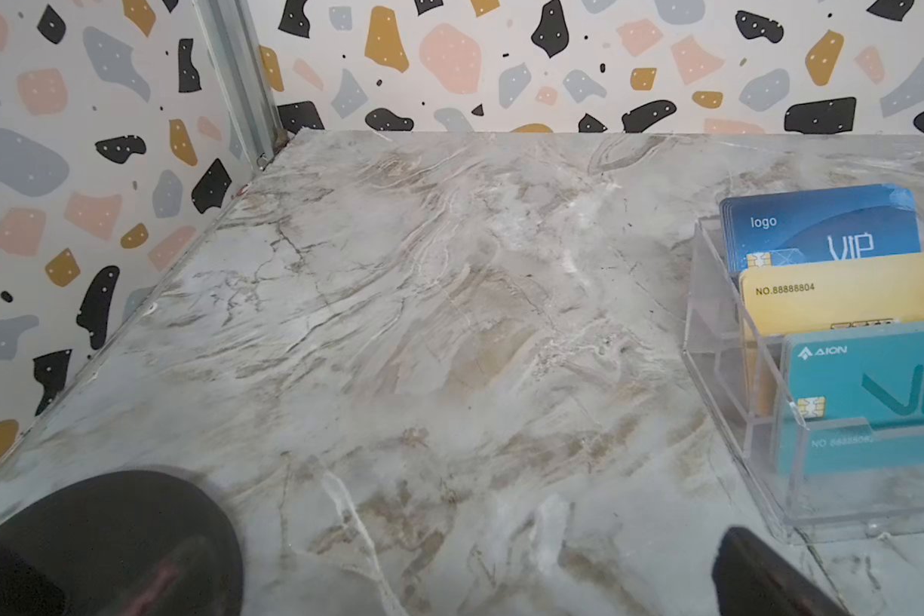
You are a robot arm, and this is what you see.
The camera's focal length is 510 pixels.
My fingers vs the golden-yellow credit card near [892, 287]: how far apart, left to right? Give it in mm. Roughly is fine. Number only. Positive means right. +182
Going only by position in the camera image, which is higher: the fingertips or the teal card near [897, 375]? the teal card near [897, 375]
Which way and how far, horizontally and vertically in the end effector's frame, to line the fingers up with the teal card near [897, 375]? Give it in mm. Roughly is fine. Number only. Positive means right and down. [+167, +30]
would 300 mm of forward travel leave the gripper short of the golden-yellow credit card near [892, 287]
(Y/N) N
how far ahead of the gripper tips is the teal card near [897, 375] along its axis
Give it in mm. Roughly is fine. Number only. 94
